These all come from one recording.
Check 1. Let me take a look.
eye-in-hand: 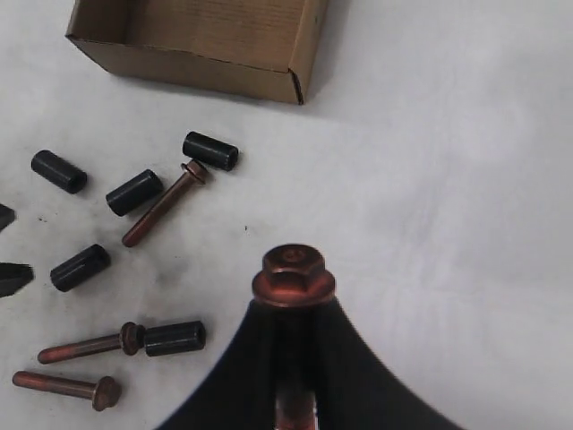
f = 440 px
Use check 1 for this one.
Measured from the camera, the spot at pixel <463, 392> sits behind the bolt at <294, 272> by 160 millimeters.
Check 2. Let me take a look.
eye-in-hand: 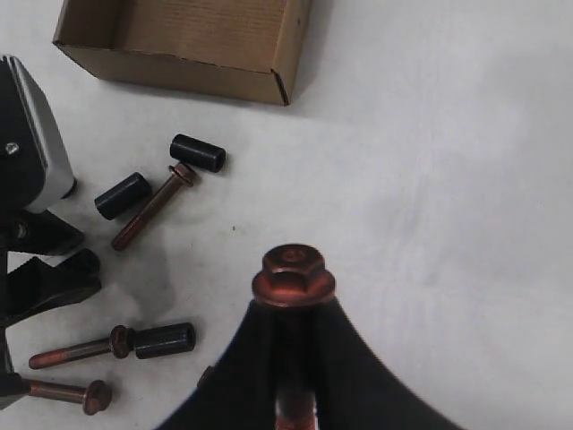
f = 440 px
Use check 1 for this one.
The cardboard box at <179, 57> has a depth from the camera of 263 millimeters.
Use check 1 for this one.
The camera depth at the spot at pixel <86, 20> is 277 millimeters.
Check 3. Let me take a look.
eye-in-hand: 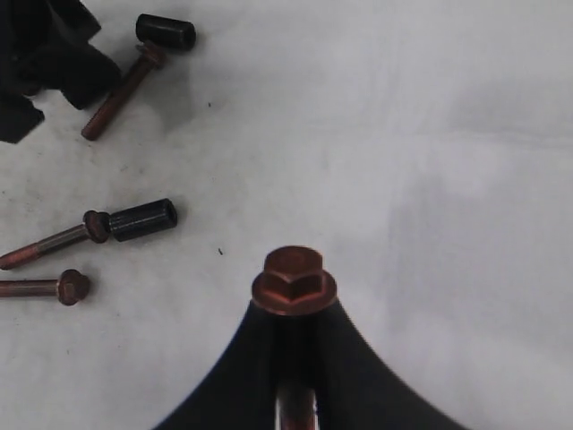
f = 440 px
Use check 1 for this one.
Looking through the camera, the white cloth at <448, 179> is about 278 millimeters away.
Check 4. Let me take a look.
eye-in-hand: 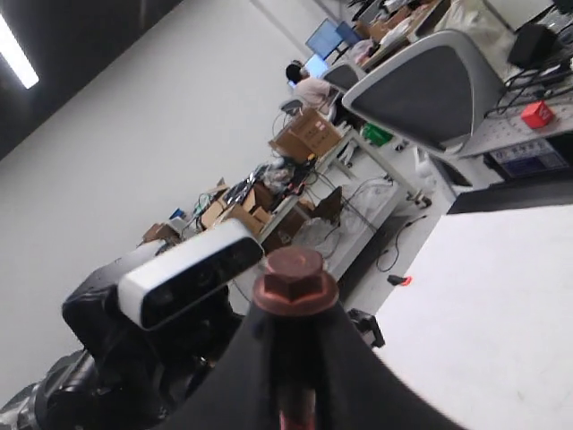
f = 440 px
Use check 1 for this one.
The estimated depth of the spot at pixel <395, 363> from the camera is 265 millimeters.
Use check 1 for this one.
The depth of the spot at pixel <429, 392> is 261 millimeters.
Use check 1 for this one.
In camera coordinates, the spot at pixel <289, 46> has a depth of 301 millimeters.
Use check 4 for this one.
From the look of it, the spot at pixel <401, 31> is 3308 millimeters from the camera.
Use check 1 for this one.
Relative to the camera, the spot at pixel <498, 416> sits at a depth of 255 millimeters.
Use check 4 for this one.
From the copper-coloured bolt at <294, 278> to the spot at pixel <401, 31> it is 3545 millimeters.
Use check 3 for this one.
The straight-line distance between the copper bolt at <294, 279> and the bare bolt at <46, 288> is 210 millimeters.
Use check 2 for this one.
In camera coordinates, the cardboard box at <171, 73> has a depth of 282 millimeters.
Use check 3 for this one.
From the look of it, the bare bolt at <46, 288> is 250 millimeters from the camera.
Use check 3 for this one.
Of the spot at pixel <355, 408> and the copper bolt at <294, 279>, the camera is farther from the copper bolt at <294, 279>.
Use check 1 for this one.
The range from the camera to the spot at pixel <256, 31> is 305 millimeters.
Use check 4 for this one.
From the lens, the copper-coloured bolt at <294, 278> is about 96 millimeters away.
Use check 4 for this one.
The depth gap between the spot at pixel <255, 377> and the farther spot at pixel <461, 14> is 3063 millimeters.
